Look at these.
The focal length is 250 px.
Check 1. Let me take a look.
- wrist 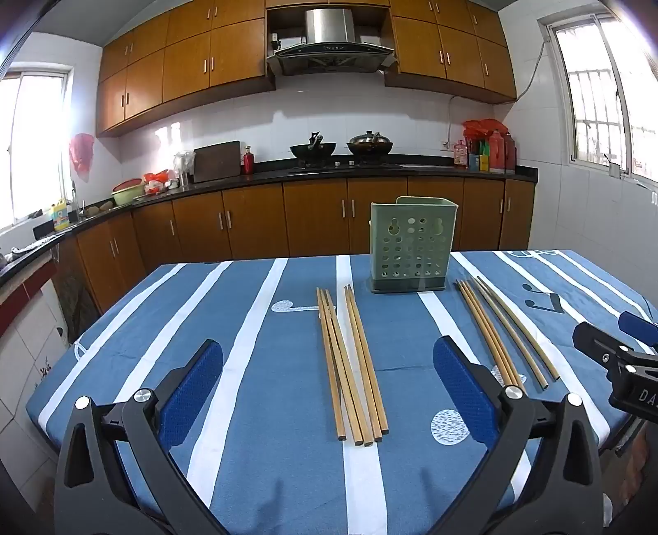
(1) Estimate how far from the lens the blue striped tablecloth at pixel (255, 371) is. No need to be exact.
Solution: About 26 centimeters.
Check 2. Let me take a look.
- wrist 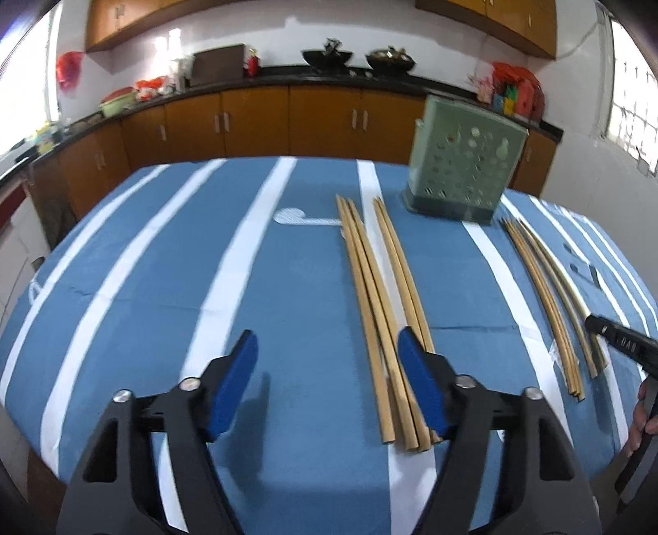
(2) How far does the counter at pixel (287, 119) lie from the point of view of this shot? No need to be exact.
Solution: About 118 centimeters.
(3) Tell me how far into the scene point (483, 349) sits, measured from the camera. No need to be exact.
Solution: About 16 centimeters.
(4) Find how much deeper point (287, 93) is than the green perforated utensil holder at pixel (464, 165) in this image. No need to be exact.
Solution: About 83 centimeters.
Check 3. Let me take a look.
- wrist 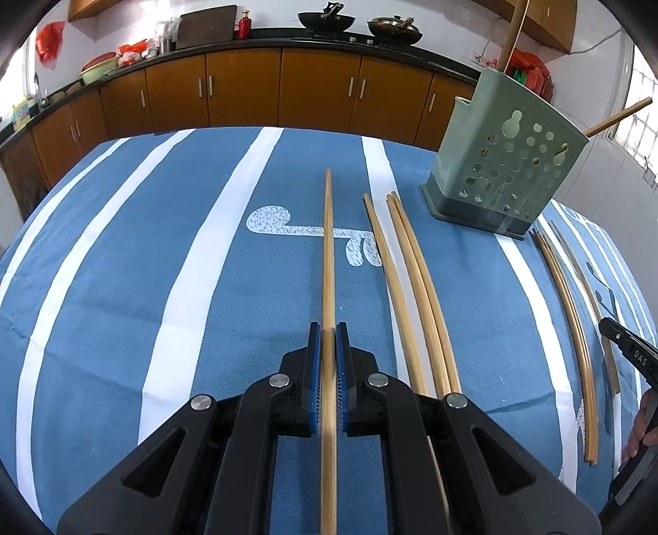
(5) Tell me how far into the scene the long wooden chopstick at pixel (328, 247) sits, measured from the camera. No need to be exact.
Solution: About 17 centimeters.
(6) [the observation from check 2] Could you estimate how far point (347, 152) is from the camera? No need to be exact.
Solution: About 133 centimeters.
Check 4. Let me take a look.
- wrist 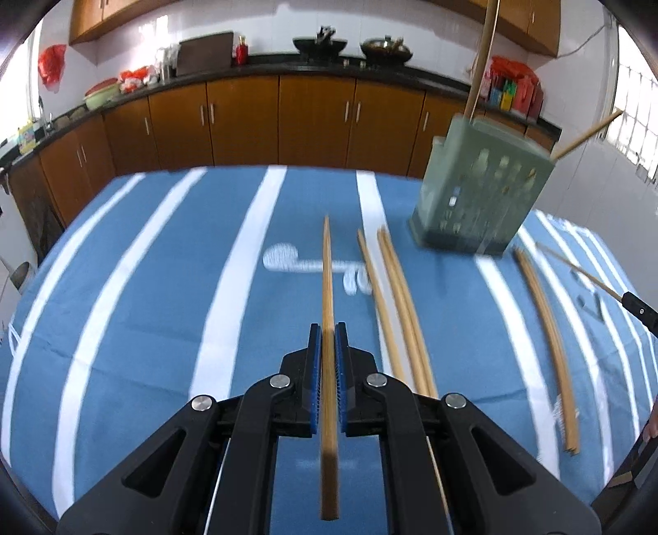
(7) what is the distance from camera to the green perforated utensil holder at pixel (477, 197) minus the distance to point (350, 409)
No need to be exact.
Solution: About 15 centimeters.
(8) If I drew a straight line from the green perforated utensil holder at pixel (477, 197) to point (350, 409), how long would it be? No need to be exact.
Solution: About 23 centimeters.
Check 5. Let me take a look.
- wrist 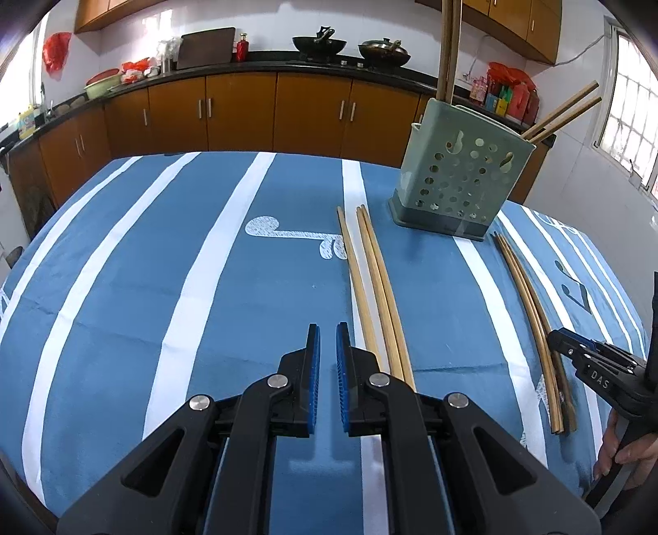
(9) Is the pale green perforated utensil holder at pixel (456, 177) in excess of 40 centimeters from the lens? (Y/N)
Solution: N.
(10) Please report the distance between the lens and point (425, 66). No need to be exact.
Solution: About 132 centimeters.
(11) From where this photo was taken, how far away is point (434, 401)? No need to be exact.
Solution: About 7 centimeters.
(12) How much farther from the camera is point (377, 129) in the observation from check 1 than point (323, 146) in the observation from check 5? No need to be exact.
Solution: 51 centimeters.
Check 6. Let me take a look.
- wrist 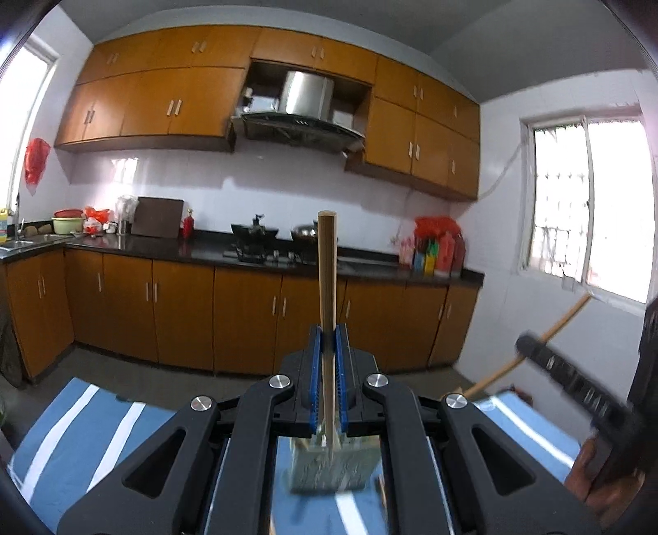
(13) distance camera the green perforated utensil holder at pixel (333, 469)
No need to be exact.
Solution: About 27 centimeters.
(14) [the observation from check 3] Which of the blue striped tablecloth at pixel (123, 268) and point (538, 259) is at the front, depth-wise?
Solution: The blue striped tablecloth at pixel (123, 268).
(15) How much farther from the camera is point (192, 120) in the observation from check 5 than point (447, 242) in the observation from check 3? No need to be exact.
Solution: 87 centimeters.
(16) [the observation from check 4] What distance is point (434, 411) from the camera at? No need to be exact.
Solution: About 7 centimeters.
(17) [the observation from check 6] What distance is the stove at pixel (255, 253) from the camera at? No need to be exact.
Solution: About 150 centimeters.
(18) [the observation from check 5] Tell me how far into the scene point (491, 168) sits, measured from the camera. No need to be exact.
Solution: About 21 centimeters.
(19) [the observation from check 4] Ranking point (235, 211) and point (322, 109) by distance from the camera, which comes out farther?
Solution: Point (322, 109).
